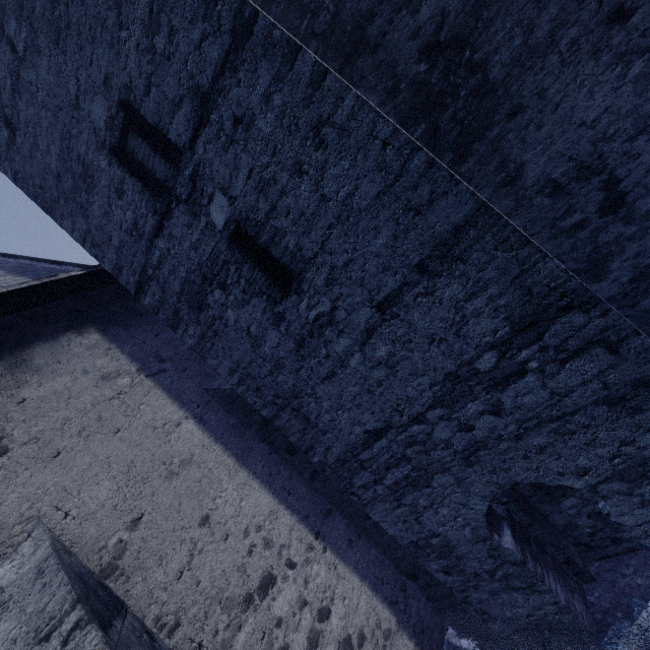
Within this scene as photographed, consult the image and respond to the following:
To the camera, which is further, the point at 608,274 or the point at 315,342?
the point at 608,274

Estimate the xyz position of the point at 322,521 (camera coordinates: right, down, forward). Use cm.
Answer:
(-4, 279, 461)

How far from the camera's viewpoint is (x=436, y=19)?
3969mm

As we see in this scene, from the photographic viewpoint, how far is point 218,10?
2.61 meters

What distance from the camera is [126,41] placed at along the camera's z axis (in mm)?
3004

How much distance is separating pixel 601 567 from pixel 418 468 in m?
2.71

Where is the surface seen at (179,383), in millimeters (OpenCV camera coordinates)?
(-2111, 846, 4707)

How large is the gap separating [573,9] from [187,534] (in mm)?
7103

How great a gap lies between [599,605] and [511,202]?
492cm

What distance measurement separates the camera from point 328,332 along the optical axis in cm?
336

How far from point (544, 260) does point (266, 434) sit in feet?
13.2

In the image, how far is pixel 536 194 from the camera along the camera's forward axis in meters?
4.24

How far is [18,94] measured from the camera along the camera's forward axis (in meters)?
3.74

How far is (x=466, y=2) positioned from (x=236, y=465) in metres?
6.40

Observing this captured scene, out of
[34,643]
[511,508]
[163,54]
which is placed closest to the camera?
[34,643]

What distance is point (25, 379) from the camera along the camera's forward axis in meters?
3.66

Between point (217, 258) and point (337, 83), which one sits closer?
point (337, 83)

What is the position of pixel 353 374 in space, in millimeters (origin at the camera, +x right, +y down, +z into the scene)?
(305, 520, 3430)

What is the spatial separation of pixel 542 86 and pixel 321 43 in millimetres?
2933

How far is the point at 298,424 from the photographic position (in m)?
4.02

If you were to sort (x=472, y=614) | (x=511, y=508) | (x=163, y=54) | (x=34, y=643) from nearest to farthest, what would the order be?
1. (x=34, y=643)
2. (x=163, y=54)
3. (x=511, y=508)
4. (x=472, y=614)

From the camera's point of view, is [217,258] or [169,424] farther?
[169,424]

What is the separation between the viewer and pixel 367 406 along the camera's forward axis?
3521 mm
